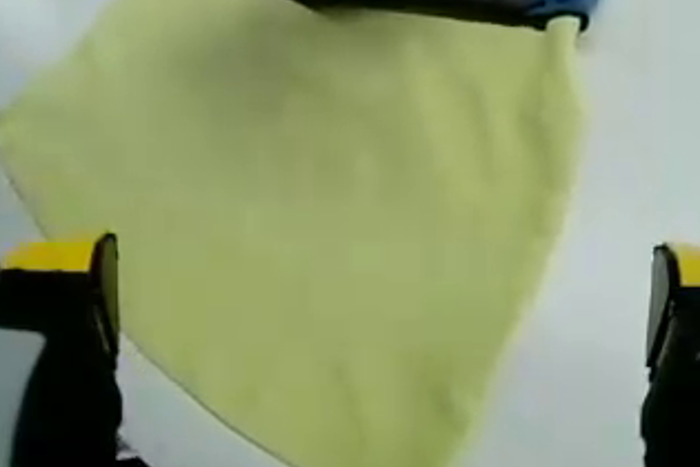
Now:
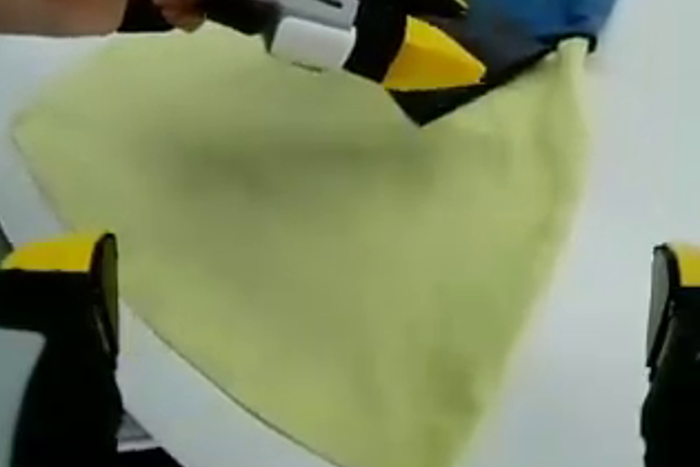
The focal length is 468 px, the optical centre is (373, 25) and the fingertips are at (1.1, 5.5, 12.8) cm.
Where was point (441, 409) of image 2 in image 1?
[426, 418]
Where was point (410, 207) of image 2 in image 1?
[399, 201]
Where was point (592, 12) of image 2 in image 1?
out of view
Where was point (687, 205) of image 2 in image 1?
[686, 190]
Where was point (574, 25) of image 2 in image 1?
[565, 2]
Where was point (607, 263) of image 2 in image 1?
[601, 255]
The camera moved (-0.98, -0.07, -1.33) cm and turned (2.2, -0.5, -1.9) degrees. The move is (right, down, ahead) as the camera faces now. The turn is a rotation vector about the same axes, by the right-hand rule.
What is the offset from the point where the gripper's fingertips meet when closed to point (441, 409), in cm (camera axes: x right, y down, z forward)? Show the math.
In image 1: (426, 418)
Lens distortion: significant, but it mostly cancels in the depth
Corrected for the turn = (426, 418) rotated by (-2.2, 0.5, 1.9) degrees = (418, 452)
Disparity in y = 452 - 409 = 43 px
Pixels from centre = 452 - 25 = 427 px
Depth = (focal length * move down - pixels from centre * move ahead) / disparity = (468 * (-0.07) - 427 * (-1.33)) / 43 = (-32.76 - (-567.91)) / 43 = 535.15 / 43 = 12.4 cm
Right of the camera ≈ 2.4 cm
Down from the camera ≈ 13.7 cm
From the fingertips = (right, down, depth) - fingertips = (2.4, 13.7, 12.4) - (1.1, 5.5, 12.8) = (1.3, 8.2, -0.4) cm
If I closed now, would that point be between the fingertips? no
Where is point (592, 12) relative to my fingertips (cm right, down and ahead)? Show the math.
In image 1: out of view, so can't triangulate
Depth ≈ 26.4 cm
Right of the camera ≈ 13.4 cm
Down from the camera ≈ -0.8 cm
From the fingertips = (right, down, depth) - fingertips = (13.4, -0.8, 26.4) - (1.1, 5.5, 12.8) = (12.3, -6.3, 13.6) cm
If I closed now, would that point be between the fingertips? no
